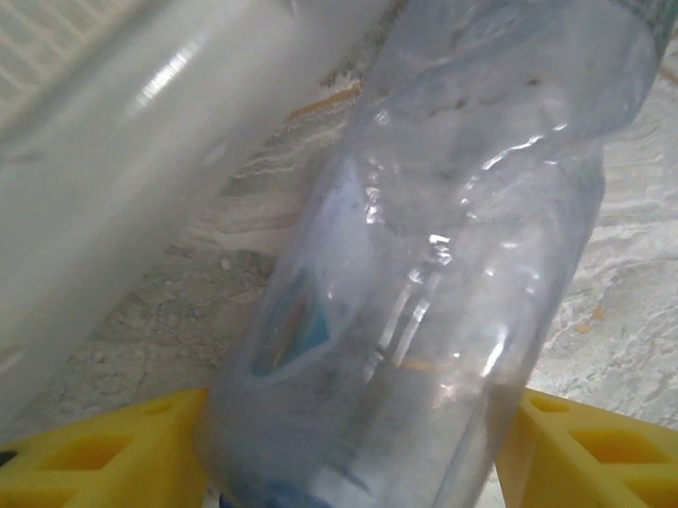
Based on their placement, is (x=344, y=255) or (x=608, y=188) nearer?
(x=344, y=255)

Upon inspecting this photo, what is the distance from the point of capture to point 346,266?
0.099 m

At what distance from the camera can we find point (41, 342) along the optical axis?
9.8cm

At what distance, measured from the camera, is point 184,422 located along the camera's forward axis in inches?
3.06

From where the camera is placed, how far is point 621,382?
0.133 m

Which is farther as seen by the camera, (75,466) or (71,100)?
(71,100)

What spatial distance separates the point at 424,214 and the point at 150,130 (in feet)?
0.235

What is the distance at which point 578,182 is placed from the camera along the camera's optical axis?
115 millimetres

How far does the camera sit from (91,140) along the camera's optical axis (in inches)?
3.94

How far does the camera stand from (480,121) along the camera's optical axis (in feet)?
0.361

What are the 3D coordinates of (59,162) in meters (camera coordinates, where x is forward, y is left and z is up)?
(0.099, 0.068, 0.022)

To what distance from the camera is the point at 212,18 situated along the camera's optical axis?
107 millimetres

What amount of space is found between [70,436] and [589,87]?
0.149m

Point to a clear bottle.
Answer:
(446, 243)

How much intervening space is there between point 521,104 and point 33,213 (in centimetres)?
12.7

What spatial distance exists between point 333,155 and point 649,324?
4.64 inches

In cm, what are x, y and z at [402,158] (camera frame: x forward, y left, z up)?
(10.5, -1.5, 2.4)
